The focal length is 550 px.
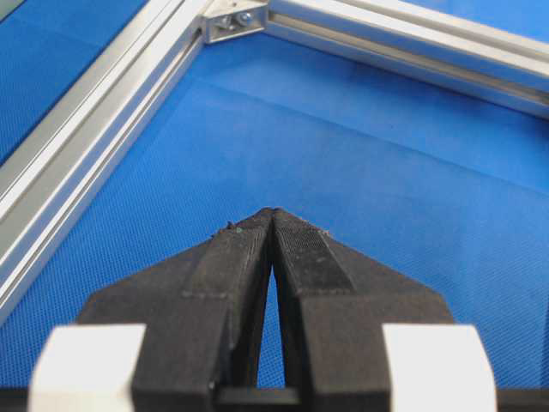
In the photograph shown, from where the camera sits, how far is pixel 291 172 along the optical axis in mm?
273

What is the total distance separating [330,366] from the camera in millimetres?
63

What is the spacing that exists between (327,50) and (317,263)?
0.825 ft

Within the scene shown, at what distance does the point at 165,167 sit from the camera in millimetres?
269

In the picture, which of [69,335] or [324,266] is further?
[324,266]

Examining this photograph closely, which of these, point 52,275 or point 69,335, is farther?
point 52,275

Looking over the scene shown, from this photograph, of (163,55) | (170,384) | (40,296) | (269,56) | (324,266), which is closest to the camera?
(170,384)

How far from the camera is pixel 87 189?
0.250 meters

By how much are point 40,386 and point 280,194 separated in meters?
0.207

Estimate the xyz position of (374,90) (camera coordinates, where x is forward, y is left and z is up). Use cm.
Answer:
(31.3, -6.3, 6.4)

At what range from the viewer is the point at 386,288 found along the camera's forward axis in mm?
79

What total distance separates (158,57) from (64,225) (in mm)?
104

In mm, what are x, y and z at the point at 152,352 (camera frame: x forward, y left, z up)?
(65, 14, -18)

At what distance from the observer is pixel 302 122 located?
294 mm

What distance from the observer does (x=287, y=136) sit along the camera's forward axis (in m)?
0.287

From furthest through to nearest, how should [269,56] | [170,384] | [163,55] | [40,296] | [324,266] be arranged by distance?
[269,56] > [163,55] > [40,296] > [324,266] > [170,384]

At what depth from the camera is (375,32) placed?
30.1 cm

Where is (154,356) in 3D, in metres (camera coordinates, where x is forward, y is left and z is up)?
(0.065, 0.013, -0.018)

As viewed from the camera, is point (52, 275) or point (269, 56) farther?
point (269, 56)

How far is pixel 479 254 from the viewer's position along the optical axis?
25.1 centimetres

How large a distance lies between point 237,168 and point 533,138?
165mm

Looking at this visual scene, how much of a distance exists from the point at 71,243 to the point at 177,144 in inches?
2.88

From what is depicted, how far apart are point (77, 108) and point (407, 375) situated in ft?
0.783
